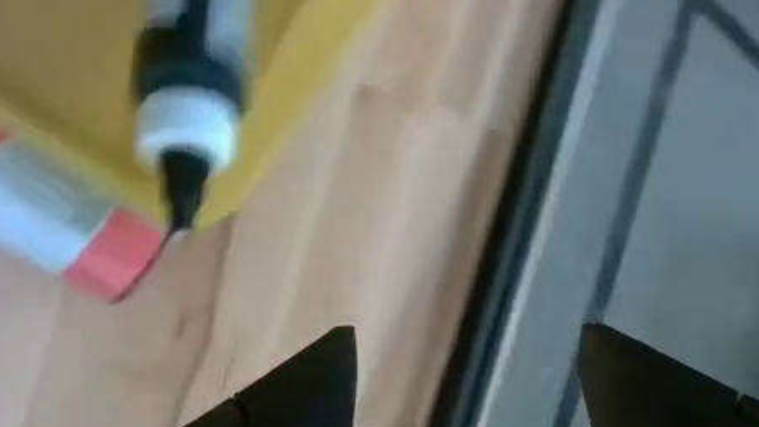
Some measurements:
(1) How much do I need to move up or down, in my own frame, to center the gripper on the yellow tray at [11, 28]?
A. down: 6.4 centimetres
B. up: 6.4 centimetres
Solution: B. up: 6.4 centimetres
(2) What advance is still needed to bring the fingertips level with the yellow tray?
A. 22.6 centimetres
B. 11.0 centimetres
Solution: B. 11.0 centimetres
(3) Is the white cap at [188, 118] leftwards compared to the claw?
A. Yes
B. No
Solution: A. Yes
(4) Still short of the white cap at [188, 118] after the jaws advance 5 centimetres straight ahead?
A. No
B. Yes
Solution: B. Yes
(5) From the wrist camera view, is the yellow tray on the gripper's left side?
A. Yes
B. No
Solution: A. Yes
